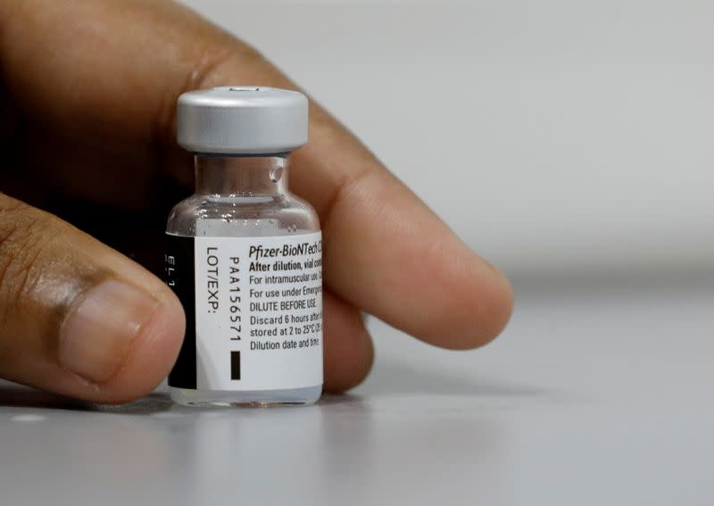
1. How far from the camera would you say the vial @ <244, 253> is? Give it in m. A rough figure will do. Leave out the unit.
0.24
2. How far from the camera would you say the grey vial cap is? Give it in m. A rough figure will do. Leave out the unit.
0.24
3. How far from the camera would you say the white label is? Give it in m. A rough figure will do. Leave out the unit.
0.24
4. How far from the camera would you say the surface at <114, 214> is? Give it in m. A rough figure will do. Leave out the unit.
0.29
